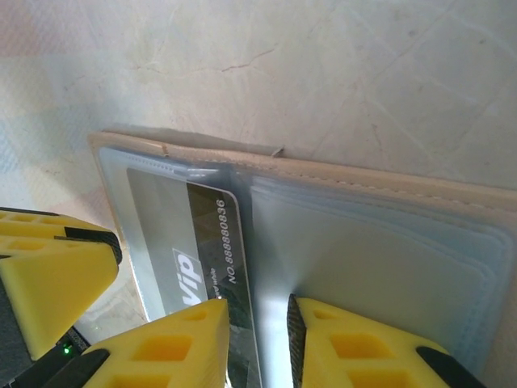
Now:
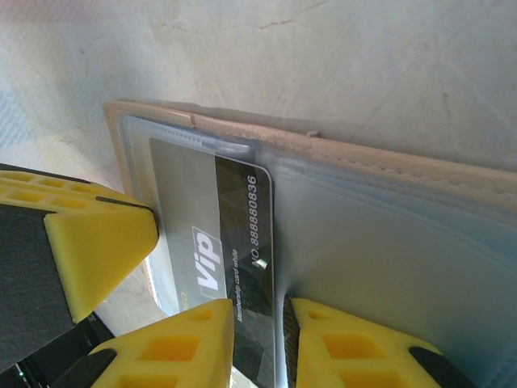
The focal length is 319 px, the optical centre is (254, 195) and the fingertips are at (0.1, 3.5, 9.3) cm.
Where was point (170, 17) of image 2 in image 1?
[145, 60]
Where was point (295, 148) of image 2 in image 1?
[262, 168]
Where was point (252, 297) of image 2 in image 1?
[233, 312]
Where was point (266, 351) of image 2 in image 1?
[251, 363]
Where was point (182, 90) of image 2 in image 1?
[158, 124]
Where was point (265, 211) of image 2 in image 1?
[235, 231]
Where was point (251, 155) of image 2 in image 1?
[224, 177]
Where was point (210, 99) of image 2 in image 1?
[183, 130]
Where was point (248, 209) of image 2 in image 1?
[220, 230]
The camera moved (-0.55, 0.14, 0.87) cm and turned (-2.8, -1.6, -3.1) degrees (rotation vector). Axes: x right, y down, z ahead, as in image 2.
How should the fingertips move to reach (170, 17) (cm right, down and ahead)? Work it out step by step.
In image 1: (145, 60)
Lens distortion: small
Corrected for the turn = (145, 60) rotated by (2.8, 1.6, 3.1) degrees = (160, 37)
Parallax in y = 37 − 17 = 20 px
Pixels from centre = 37 − 195 = -158 px
Depth = (focal length × move down − pixels from centre × move ahead) / parallax = (319 × 0.14 − (-158) × 0.87) / 20 = (44.66 − (-137.46)) / 20 = 182.12 / 20 = 9.1 cm
Right of the camera = (x − centre x) × depth / focal length = (170 − 254) × 9.1 / 319 = -2.4 cm
Down from the camera = (y − centre y) × depth / focal length = (17 − 195) × 9.1 / 319 = -5.1 cm
Offset = (right, down, depth) − fingertips = (-2.4, -5.1, 9.1) − (0.1, 3.5, 9.3) = (-2.5, -8.6, -0.2) cm
Between the fingers? no
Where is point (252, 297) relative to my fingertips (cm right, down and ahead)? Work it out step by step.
In image 1: (233, 312)
Lens distortion: small
Corrected for the turn = (233, 312) rotated by (2.8, 1.6, 3.1) degrees = (236, 293)
Parallax in x = 236 − 252 = -16 px
Pixels from centre = 236 − 254 = -18 px
Depth = (focal length × move right − pixels from centre × move ahead) / parallax = (319 × (-0.55) − (-18) × 0.87) / (-16) = (-175.45 − (-15.66)) / (-16) = -159.79 / (-16) = 10.0 cm
Right of the camera = (x − centre x) × depth / focal length = (252 − 254) × 10.0 / 319 = -0.1 cm
Down from the camera = (y − centre y) × depth / focal length = (297 − 195) × 10.0 / 319 = 3.2 cm
Offset = (right, down, depth) − fingertips = (-0.1, 3.2, 10.0) − (0.1, 3.5, 9.3) = (-0.2, -0.3, 0.7) cm
Between the fingers? maybe
